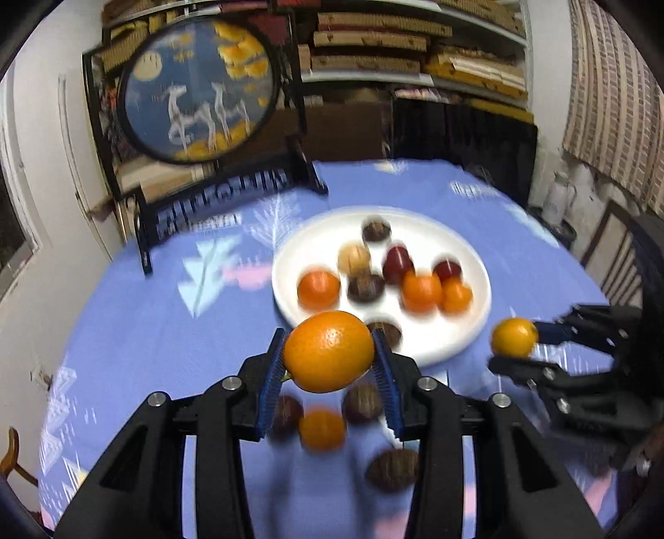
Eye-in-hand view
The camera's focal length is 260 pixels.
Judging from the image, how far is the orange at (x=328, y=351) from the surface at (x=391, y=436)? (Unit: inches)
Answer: 5.5 inches
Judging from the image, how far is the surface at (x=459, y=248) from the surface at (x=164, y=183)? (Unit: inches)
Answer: 51.8 inches
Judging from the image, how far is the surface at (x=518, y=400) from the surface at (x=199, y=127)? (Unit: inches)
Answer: 23.2 inches
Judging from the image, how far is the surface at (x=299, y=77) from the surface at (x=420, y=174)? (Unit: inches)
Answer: 14.7 inches
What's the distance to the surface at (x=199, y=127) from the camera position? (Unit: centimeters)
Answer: 35.3 centimeters
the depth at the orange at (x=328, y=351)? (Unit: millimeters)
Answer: 95 millimeters
